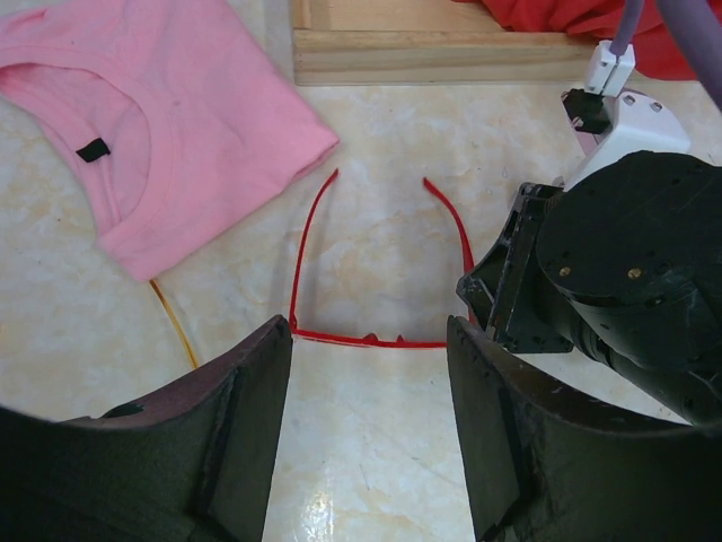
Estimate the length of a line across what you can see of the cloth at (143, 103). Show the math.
Actual size ≈ 17.8 cm
Edges: (64, 157), (247, 33)
Size in the image = √((247 - 64)² + (157 - 33)²) = 221 px
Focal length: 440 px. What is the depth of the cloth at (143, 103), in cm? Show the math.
Depth = focal length · actual size / size in the image = 440 · 17.8 / 221 = 35.4 cm
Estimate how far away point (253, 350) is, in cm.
11.1
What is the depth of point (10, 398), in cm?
30.8
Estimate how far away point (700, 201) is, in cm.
12.9
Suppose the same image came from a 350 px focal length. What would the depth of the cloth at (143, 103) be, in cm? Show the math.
Depth = focal length · actual size / size in the image = 350 · 17.8 / 221 = 28.2 cm
